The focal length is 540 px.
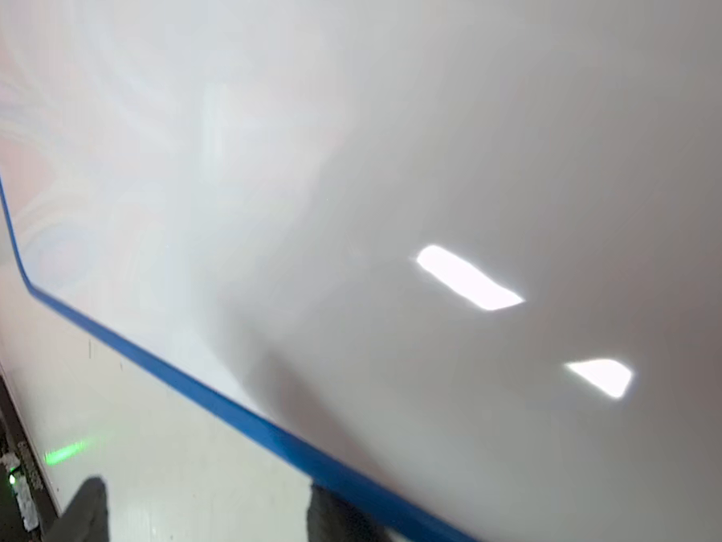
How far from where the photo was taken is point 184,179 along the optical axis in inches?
4.03

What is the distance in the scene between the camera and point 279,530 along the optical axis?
12.7 cm

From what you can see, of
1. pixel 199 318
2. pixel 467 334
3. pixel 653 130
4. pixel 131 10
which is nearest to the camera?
pixel 653 130

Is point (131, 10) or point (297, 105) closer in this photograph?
point (297, 105)

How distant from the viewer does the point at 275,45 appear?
0.237 ft

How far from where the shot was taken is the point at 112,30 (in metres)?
0.102

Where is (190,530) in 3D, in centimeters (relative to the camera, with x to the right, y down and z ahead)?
(-5.3, 7.3, 16.7)

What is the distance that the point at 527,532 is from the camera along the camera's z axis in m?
0.078

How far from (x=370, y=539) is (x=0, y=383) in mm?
463

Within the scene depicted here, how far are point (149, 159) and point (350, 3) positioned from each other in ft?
0.213

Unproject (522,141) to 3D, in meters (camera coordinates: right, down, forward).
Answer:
(0.015, -0.012, 0.057)

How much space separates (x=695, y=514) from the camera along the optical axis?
0.063m

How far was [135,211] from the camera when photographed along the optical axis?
0.405ft

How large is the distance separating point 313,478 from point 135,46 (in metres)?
0.087

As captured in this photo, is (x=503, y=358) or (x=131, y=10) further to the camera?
(x=131, y=10)

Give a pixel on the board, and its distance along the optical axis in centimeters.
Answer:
(473, 51), 5.6 centimeters

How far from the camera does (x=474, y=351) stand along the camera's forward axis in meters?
0.073

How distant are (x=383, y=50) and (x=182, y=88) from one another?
46 mm
